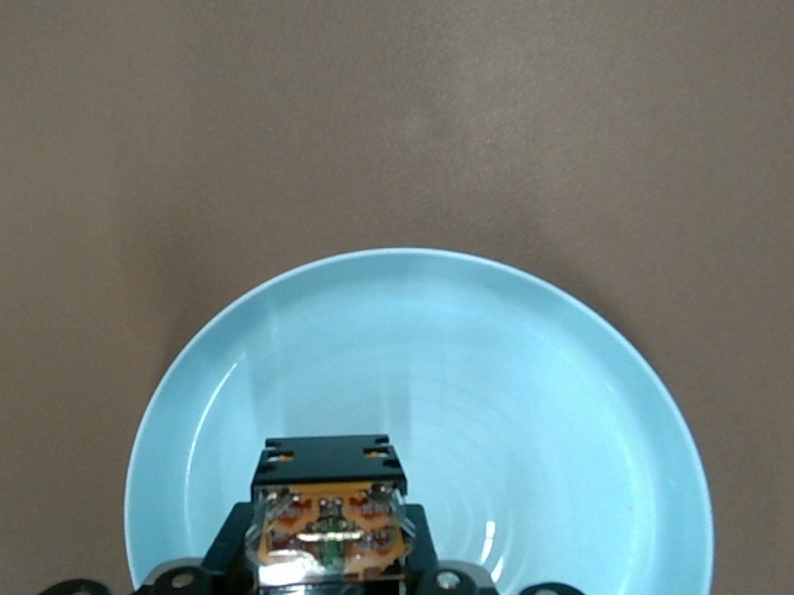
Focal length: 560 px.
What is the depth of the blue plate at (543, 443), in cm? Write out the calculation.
Physical size ≈ 17.0 cm
Edges: (153, 397), (704, 480)
Size in pixels = √((704 − 153)² + (480 − 397)²) = 557 px
Distance = focal length × physical size / size in pixels = 560 × 17.0 / 557 = 17.1 cm
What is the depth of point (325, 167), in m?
0.186
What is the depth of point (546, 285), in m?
0.162
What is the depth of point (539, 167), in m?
0.178
